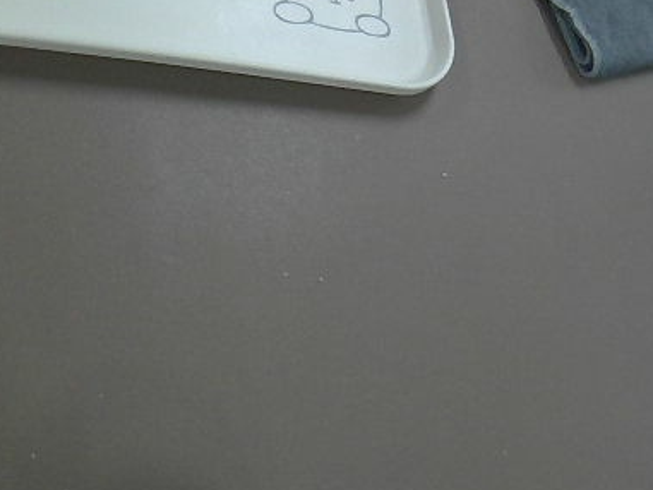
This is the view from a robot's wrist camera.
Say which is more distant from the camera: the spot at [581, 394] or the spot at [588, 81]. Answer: the spot at [588, 81]
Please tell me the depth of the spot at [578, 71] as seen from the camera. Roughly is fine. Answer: 45 cm
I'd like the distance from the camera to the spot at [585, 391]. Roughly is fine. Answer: 37 cm
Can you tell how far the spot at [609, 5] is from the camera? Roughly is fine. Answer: 46 cm
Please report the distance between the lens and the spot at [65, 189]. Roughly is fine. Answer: 32 cm
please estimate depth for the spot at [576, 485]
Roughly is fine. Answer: 35 cm
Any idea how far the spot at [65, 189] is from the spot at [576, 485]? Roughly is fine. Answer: 25 cm
